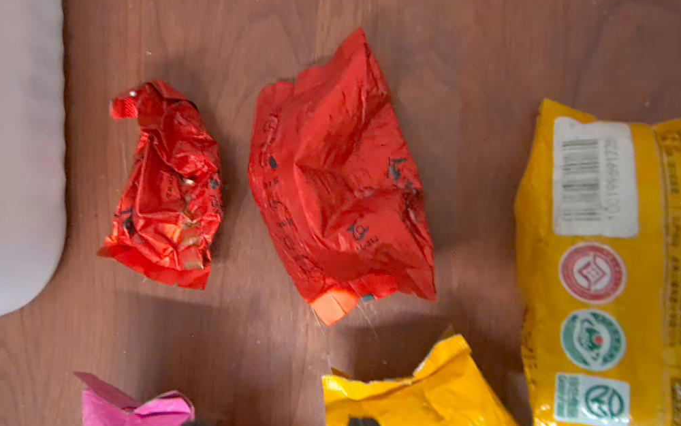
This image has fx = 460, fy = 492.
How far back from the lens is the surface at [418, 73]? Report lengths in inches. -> 8.6 inches
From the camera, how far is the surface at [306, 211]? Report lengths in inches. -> 7.4 inches
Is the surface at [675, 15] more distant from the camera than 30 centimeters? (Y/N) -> N
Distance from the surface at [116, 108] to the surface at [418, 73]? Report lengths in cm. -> 15.1 centimeters
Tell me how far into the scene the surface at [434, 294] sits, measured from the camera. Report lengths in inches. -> 7.5 inches
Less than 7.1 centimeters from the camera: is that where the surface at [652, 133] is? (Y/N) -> N
